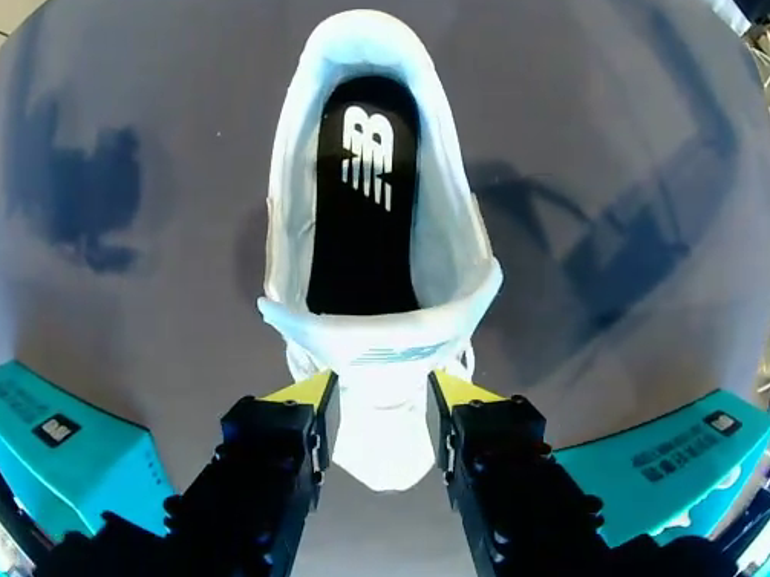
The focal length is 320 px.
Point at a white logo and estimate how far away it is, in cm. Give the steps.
Pixel: (368, 133)
Edge pixels: (365, 197), (369, 114)
Size in pixels = √((369 − 365)² + (197 − 114)²) = 83 px
Actual size ≈ 4.8 cm
Depth = focal length × actual size ÷ size in pixels = 320 × 4.8 ÷ 83 = 18.5 cm
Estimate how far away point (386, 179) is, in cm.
18.0
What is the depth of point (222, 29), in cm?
20.9
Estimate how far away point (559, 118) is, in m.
0.220
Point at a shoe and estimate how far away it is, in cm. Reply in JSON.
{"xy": [385, 277], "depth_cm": 19.0}
